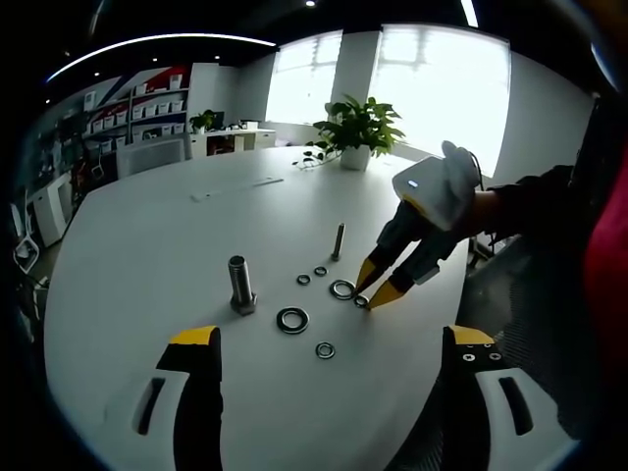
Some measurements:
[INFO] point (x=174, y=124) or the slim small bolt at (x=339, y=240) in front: the slim small bolt at (x=339, y=240)
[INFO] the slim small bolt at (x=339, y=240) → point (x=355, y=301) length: 0.1 meters
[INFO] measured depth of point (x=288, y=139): 3.5 meters
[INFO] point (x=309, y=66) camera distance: 2.7 meters
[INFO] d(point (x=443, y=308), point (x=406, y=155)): 2.5 meters
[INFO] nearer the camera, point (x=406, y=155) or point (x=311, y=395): point (x=311, y=395)
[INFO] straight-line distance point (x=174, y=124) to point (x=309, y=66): 3.0 meters
